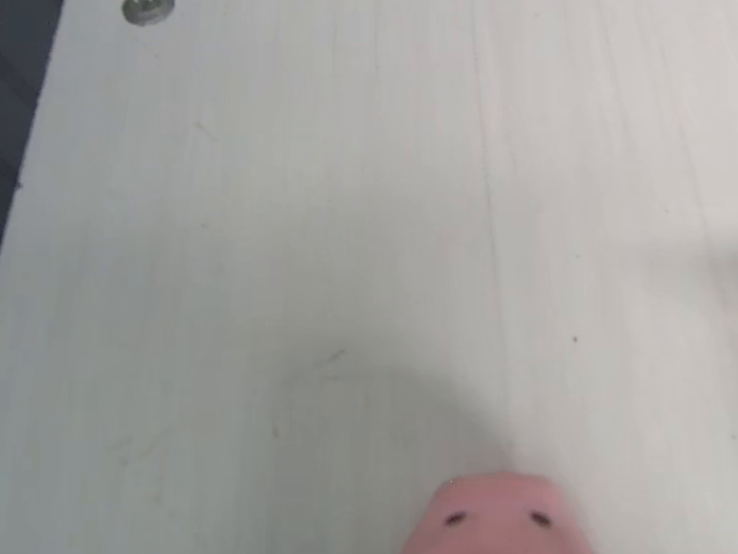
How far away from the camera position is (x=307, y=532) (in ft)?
0.363

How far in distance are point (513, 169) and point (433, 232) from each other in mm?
21

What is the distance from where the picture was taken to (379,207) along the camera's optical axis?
5.15 inches

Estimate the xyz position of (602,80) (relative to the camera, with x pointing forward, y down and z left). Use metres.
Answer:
(0.132, -0.040, -0.051)

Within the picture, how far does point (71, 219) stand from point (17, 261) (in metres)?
0.012

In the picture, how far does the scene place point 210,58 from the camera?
15.3cm

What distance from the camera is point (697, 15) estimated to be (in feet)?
0.441

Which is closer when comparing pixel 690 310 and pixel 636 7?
pixel 690 310

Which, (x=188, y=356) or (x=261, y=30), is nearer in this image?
(x=188, y=356)

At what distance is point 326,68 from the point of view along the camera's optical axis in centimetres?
14.7

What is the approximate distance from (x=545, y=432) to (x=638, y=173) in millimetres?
53

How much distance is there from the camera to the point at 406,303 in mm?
122

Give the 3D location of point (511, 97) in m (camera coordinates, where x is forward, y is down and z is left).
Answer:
(0.135, -0.036, -0.031)

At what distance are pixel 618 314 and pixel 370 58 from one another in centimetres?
7.6

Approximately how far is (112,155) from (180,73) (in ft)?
0.074

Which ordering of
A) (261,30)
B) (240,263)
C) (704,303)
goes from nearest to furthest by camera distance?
(704,303) → (240,263) → (261,30)

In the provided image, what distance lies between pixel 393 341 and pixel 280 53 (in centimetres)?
7.0

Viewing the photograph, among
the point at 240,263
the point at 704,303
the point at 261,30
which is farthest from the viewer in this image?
the point at 261,30

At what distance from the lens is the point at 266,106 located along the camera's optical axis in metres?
0.146

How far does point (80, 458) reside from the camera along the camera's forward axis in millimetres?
123

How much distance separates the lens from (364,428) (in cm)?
11.5

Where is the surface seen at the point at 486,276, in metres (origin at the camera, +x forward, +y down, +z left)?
(0.121, 0.000, -0.023)

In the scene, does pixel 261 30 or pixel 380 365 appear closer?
pixel 380 365
